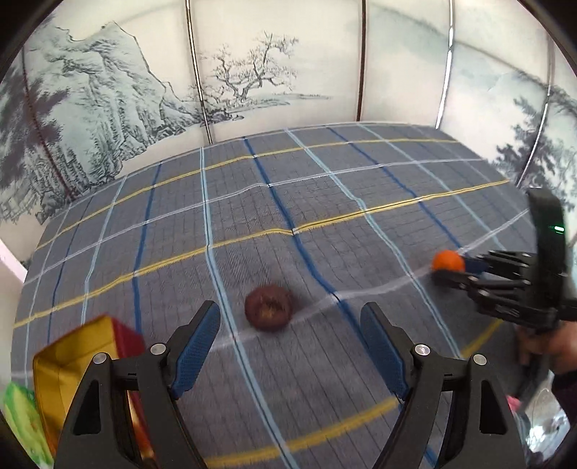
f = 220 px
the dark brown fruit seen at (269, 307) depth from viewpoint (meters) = 0.18
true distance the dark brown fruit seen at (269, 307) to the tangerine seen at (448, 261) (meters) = 0.19
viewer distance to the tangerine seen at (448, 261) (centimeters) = 19
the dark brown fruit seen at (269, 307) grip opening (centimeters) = 4
